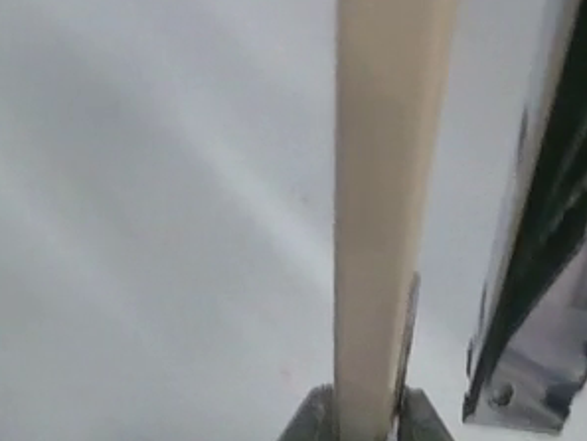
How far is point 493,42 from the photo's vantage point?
0.21 metres

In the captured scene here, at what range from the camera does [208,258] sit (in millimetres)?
219

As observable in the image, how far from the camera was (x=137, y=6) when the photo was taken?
0.706ft

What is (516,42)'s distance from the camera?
0.21 m

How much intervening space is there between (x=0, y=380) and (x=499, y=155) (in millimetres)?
154

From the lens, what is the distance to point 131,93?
0.22m

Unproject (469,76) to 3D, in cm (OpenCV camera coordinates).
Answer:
(4.8, -3.9, 20.9)

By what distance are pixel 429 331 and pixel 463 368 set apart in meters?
0.01

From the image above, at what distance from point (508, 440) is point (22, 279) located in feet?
0.48

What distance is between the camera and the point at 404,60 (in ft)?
0.20

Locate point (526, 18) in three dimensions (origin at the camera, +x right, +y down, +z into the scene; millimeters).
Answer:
(63, -54, 206)

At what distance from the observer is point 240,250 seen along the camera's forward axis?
218 millimetres

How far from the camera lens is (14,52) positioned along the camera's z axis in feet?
0.72

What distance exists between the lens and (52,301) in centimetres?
22.3

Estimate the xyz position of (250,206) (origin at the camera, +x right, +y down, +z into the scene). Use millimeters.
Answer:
(-11, -3, 217)

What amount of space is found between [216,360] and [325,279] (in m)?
0.04

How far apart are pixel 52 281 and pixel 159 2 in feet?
0.27

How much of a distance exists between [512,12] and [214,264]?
10.6 centimetres
